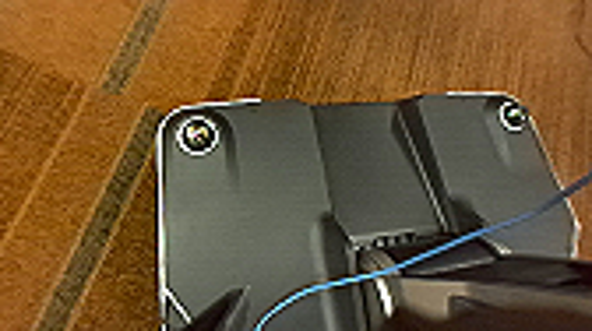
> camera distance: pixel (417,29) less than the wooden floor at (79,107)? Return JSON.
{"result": false}
